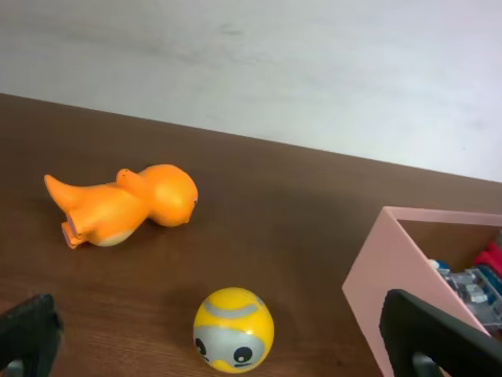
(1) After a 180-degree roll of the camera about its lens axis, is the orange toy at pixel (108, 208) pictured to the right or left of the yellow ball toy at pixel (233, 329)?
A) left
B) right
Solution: B
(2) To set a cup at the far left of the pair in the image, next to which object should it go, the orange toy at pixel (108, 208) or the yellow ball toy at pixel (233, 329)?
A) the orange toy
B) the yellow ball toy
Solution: A
